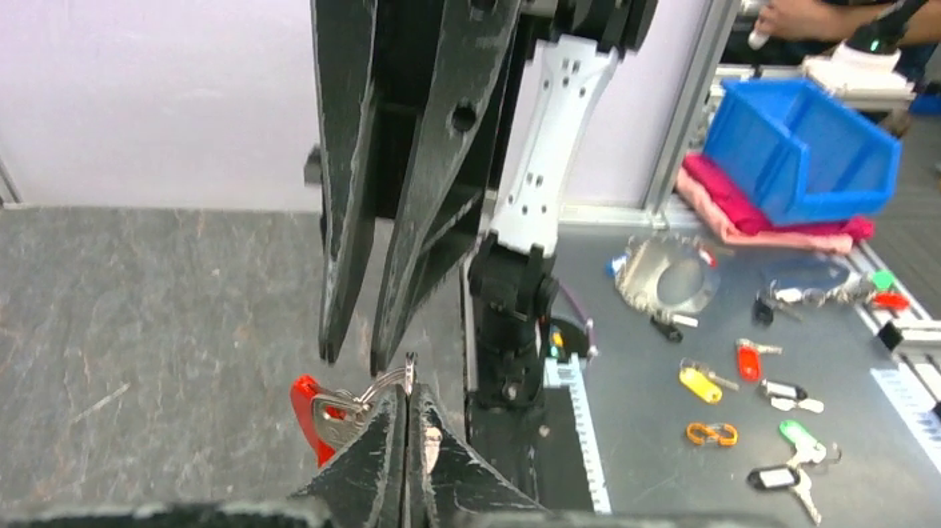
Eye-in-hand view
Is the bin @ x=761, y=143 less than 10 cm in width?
No
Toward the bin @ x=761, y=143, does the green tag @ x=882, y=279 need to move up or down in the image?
Up
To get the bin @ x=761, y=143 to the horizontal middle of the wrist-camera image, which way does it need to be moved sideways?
Left
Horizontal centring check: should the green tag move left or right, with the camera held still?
Left
